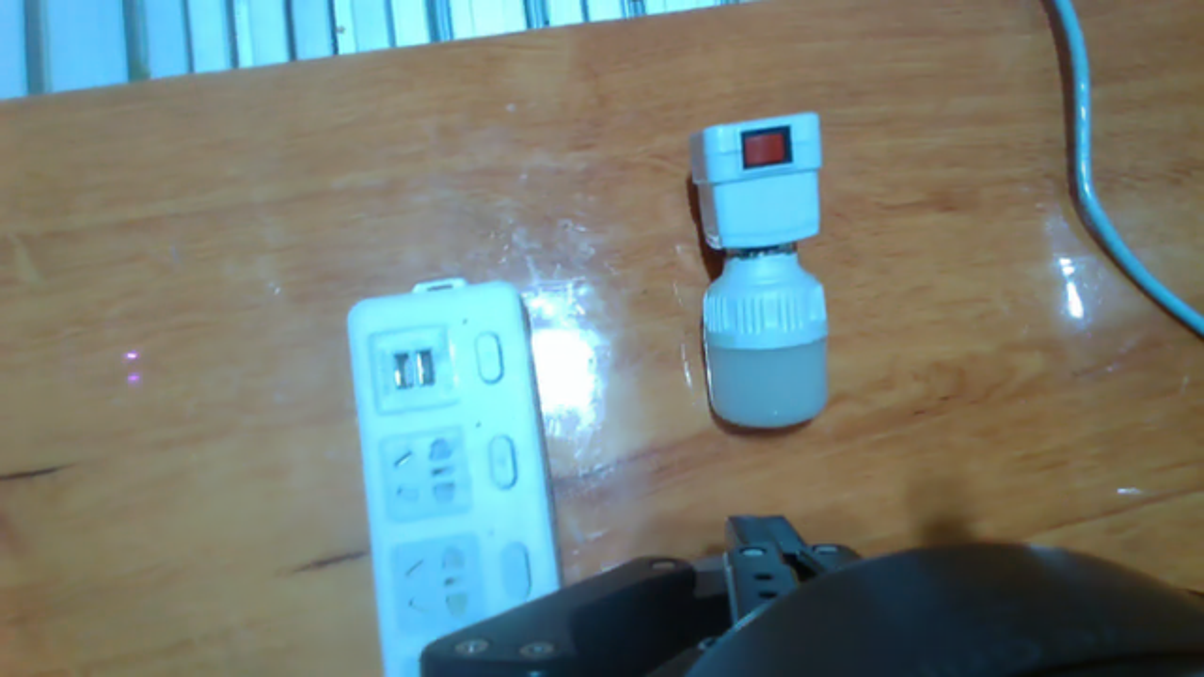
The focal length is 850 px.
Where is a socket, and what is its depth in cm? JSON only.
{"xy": [427, 482], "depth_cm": 33.5}
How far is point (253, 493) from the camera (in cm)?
36.2
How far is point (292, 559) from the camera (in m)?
0.359
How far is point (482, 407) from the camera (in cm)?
33.9
